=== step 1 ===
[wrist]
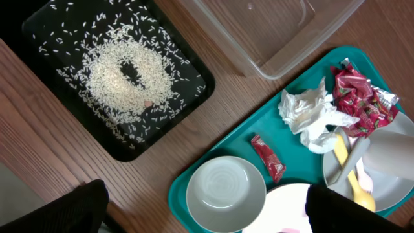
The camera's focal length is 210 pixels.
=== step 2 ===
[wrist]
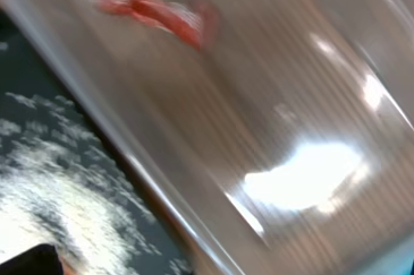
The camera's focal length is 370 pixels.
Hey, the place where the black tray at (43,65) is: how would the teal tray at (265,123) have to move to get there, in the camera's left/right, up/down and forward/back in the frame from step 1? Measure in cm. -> left by 34, up by 9 and back by 4
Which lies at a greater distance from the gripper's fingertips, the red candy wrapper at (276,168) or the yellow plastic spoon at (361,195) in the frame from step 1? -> yellow plastic spoon
